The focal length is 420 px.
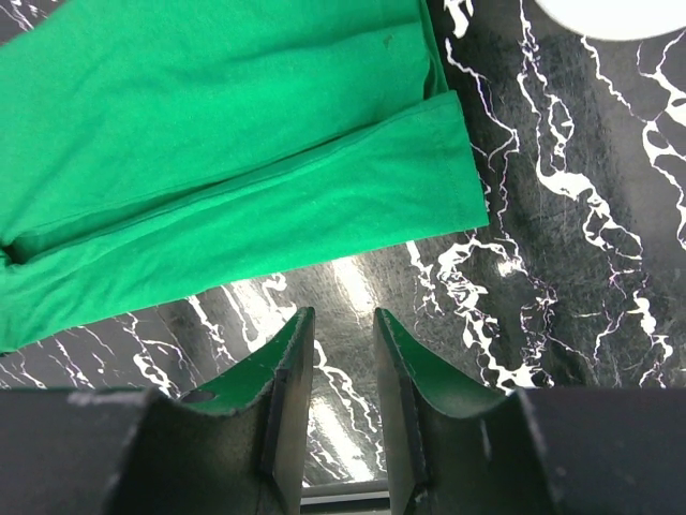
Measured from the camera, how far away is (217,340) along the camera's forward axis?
0.37 m

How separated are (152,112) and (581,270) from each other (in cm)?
29.8

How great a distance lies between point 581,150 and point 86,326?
431 millimetres

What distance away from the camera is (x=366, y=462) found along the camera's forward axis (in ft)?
1.31

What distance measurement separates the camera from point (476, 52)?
0.739 feet

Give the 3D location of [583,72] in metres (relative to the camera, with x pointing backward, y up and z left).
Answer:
(-0.219, 0.100, -0.124)

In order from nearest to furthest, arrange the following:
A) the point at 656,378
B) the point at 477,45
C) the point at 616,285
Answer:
the point at 477,45 → the point at 616,285 → the point at 656,378

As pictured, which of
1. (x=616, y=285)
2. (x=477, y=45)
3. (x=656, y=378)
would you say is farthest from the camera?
(x=656, y=378)

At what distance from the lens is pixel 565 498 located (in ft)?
0.10

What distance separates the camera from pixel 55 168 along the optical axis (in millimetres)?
309

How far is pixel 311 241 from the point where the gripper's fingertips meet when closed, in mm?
148

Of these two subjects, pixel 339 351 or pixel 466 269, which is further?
pixel 339 351

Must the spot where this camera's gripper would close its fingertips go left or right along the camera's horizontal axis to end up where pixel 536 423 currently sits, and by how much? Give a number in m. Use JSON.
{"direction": "right", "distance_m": 0.016}

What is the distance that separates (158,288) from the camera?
0.34 meters

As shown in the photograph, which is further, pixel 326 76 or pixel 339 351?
pixel 339 351

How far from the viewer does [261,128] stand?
265 millimetres

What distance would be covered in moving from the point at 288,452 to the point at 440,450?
4.4cm

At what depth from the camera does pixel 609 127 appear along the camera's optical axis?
8.95 inches

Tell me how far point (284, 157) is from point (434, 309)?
0.15 m

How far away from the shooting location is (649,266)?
0.844 feet

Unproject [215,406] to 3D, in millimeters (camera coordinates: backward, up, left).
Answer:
(-67, -23, 21)

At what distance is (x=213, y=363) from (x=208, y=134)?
20.7cm

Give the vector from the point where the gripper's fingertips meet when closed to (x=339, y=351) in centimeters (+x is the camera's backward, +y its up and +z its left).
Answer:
(-19.3, -5.3, 0.5)

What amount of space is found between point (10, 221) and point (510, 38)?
0.39 metres

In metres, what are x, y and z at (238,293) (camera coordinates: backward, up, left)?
(-0.337, -0.025, 0.087)

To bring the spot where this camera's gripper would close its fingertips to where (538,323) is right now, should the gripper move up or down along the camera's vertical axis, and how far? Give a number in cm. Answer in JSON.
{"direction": "down", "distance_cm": 2.3}

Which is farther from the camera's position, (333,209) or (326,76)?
(333,209)
